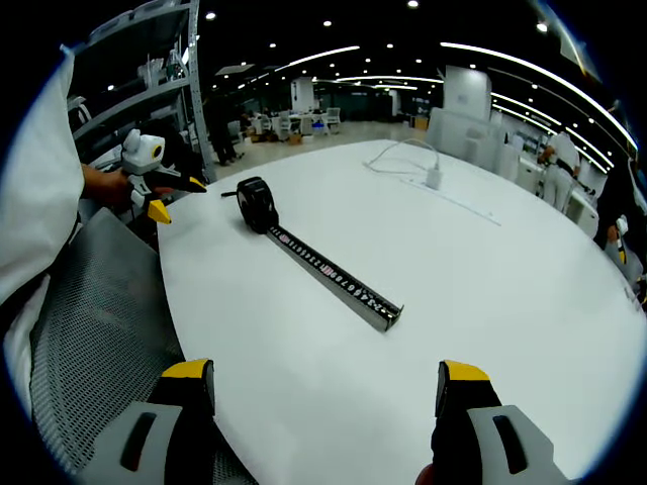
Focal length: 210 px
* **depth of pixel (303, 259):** 28 centimeters
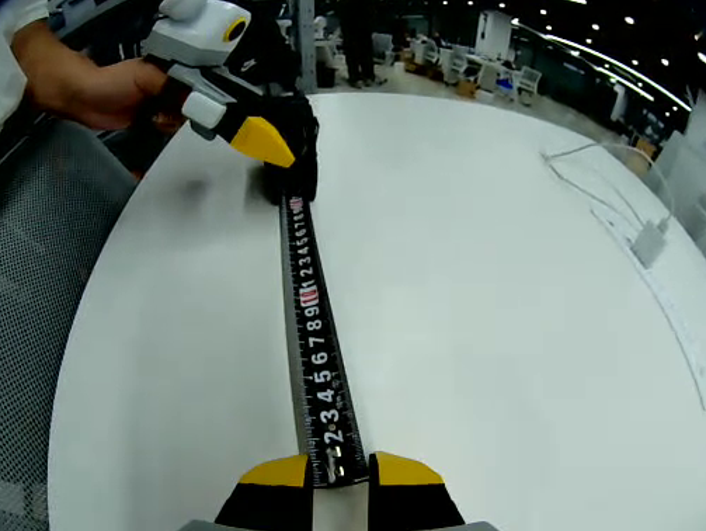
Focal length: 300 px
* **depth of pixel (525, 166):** 33 centimeters
